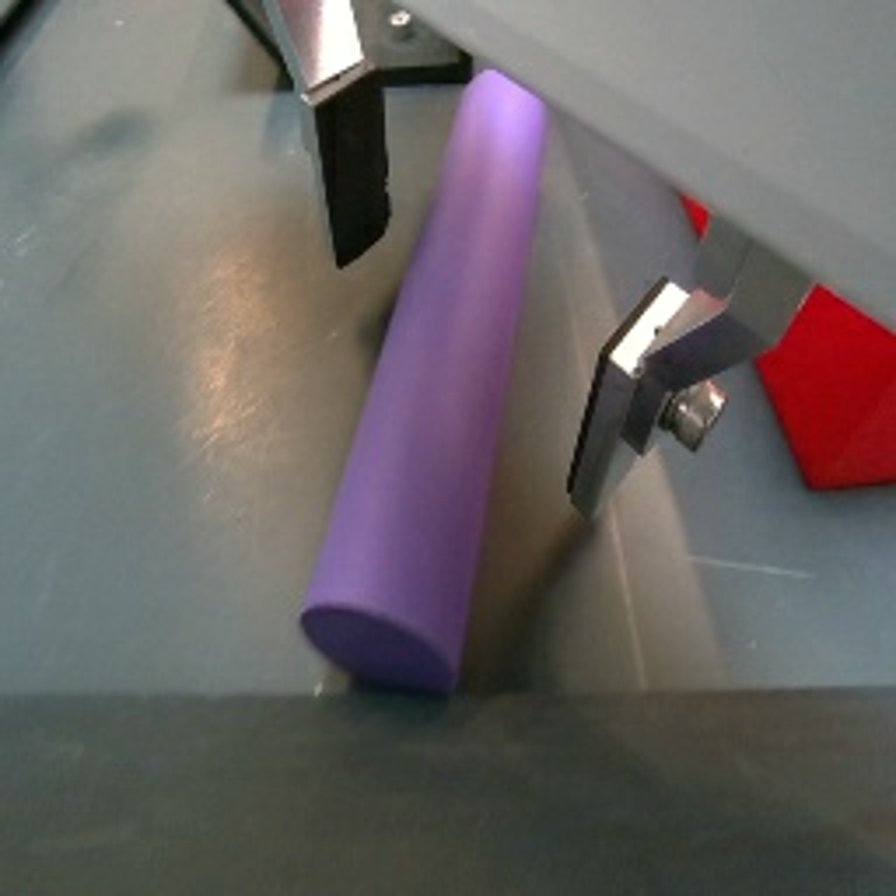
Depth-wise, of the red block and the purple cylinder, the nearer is the purple cylinder.
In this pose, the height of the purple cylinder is 3.3 cm.
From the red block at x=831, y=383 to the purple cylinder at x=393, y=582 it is 11.3 cm.
